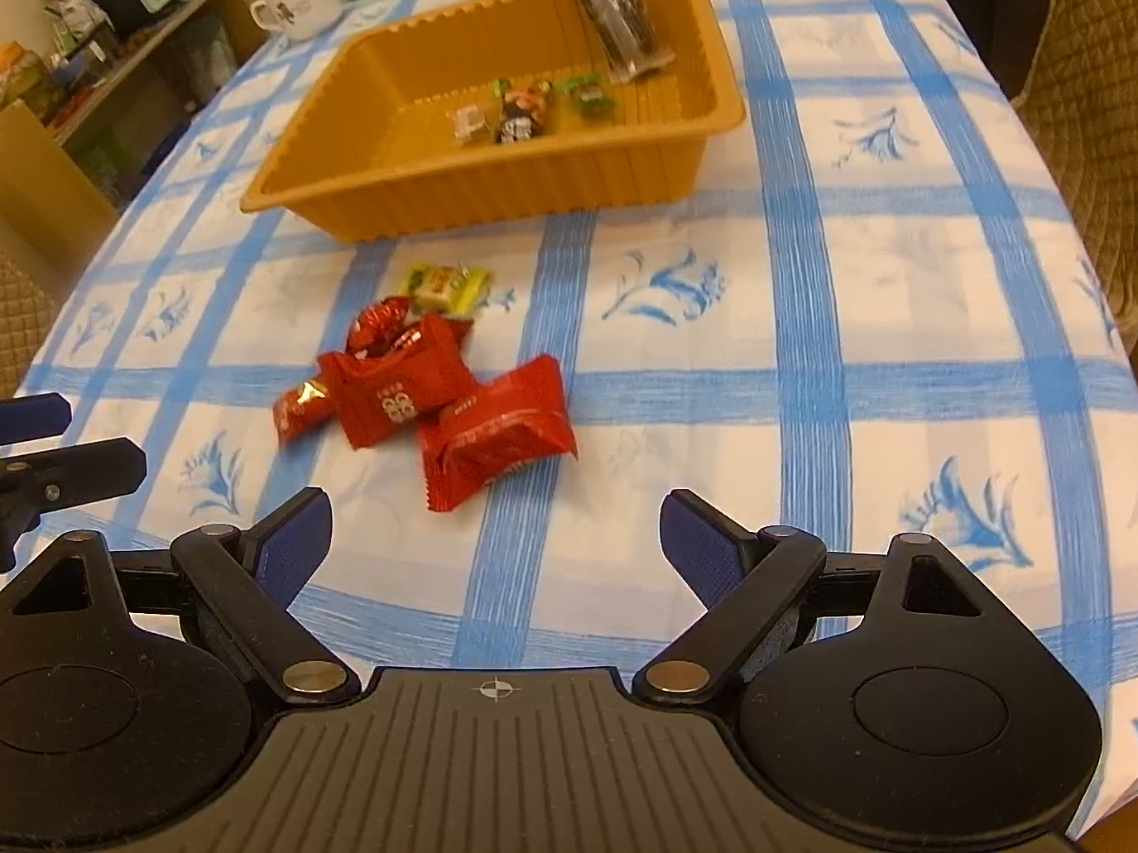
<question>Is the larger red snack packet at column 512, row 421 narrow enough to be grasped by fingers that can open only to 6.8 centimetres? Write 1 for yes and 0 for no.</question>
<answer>1</answer>
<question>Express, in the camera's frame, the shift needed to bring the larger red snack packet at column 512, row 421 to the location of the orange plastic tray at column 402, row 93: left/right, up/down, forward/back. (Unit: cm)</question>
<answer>8.1 to the left; 23.3 up; 23.0 forward</answer>
